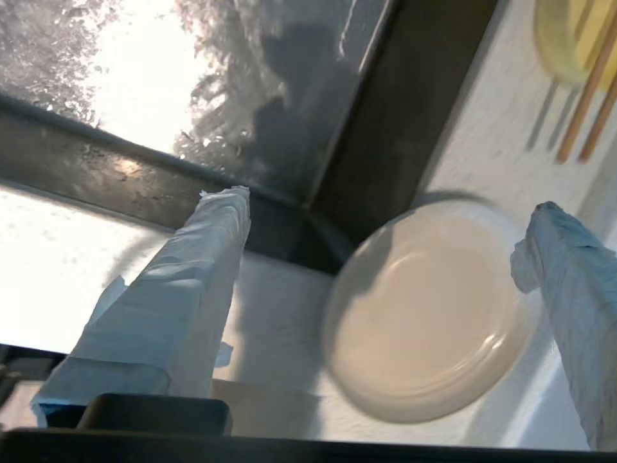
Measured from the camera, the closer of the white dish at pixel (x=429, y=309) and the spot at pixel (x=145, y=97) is the white dish at pixel (x=429, y=309).
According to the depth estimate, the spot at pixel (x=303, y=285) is thirty-four centimetres from the camera.
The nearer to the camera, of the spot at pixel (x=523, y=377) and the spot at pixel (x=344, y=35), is the spot at pixel (x=523, y=377).
